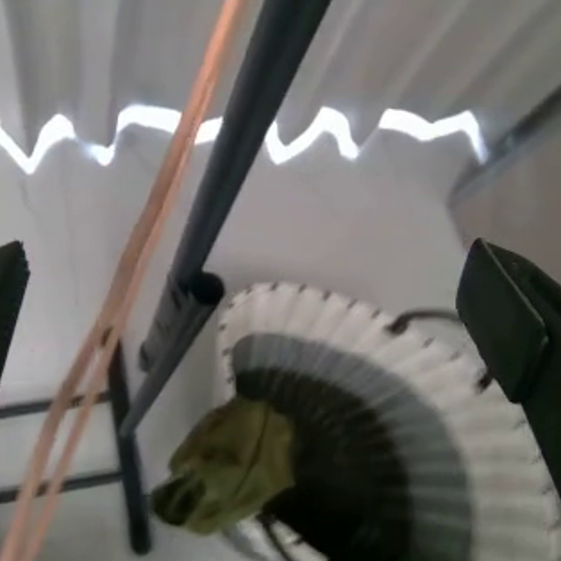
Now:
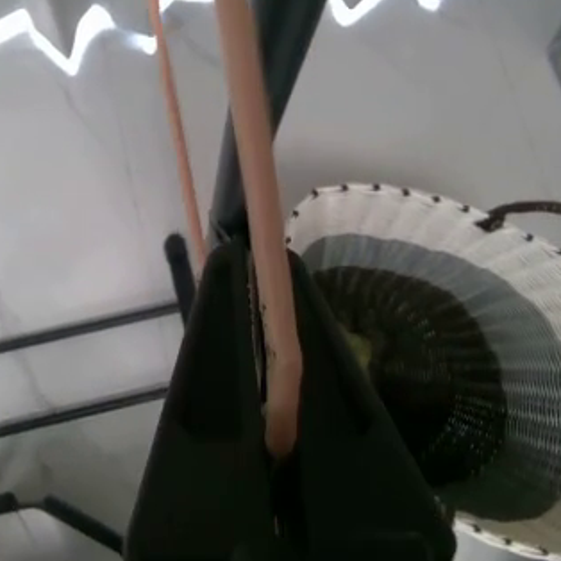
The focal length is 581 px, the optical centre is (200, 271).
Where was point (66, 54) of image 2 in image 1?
[27, 154]
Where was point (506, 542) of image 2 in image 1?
out of view
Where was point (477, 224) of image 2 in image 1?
[386, 327]
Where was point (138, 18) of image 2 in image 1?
[97, 132]
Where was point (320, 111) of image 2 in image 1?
[253, 230]
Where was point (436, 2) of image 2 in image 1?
[355, 152]
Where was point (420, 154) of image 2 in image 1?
[339, 277]
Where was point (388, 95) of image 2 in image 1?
[313, 223]
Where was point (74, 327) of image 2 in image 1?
[0, 411]
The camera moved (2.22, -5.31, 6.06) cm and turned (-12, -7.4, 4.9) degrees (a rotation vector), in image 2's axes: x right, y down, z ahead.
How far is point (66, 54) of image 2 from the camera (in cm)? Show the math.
In image 1: (27, 154)
Lens distortion: small
With the camera's turn undone = (27, 154) rotated by (12, 7.4, -4.9) degrees = (83, 39)
Shift in x = 83 - 66 = 17 px
Pixels from centre = 83 - 200 = -117 px
Depth = (focal length · move right - pixels from centre · move ahead) / shift = (581 · 2.22 - (-117) · 6.06) / 17 = (1289.82 - (-709.02)) / 17 = 1998.84 / 17 = 117.6 cm
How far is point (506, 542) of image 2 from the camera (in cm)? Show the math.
In image 1: out of view, so can't triangulate
Depth ≈ 60.0 cm
